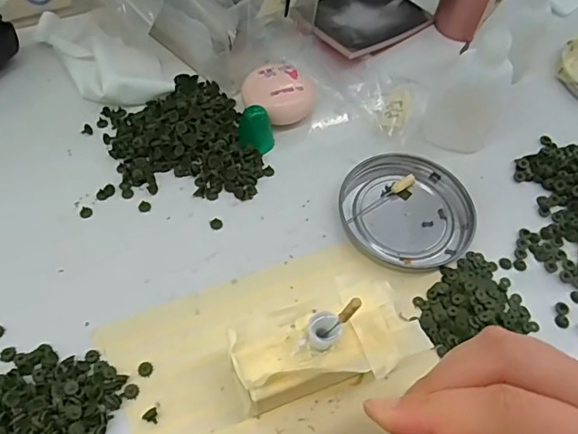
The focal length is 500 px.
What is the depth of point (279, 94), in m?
0.33
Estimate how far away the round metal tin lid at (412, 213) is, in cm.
30.2
